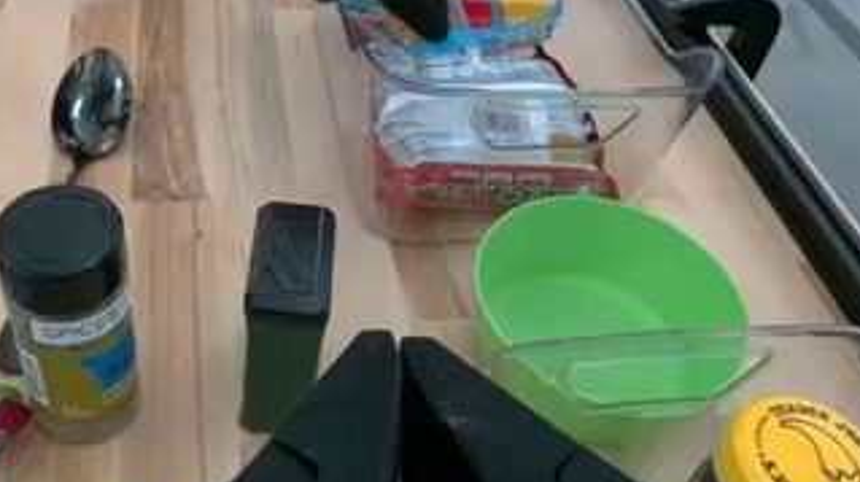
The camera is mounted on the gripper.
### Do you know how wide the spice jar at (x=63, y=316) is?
4.2 centimetres.

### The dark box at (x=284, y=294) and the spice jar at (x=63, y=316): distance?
7.7 centimetres.

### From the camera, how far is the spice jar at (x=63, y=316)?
29.9 centimetres.

